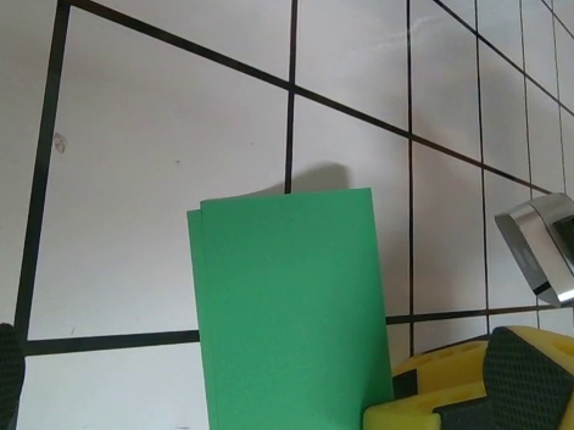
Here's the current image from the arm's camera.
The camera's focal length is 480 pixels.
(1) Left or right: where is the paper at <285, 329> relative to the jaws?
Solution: right
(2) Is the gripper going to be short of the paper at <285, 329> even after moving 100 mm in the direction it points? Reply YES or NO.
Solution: NO
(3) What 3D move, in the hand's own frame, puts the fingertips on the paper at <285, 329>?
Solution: right: 13 mm; down: 63 mm; forward: 69 mm
